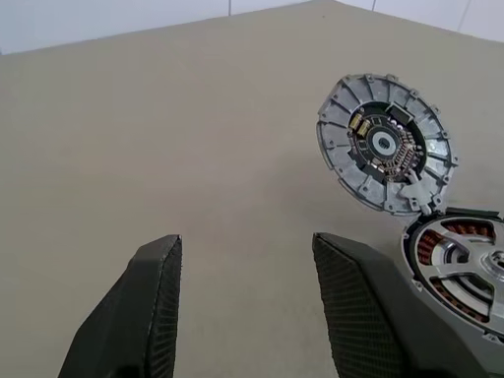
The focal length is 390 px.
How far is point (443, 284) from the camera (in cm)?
18.2
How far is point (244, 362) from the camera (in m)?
0.18
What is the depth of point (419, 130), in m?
0.23
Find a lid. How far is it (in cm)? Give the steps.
Pixel: (385, 144)
Edge pixels: (325, 103), (447, 184)
Span in pixels = sqrt((447 - 325)^2 + (184 - 103)^2) = 146 px
Actual span ≈ 8.6 cm
Depth = focal length * actual span / span in pixels = 390 * 8.6 / 146 = 23.0 cm
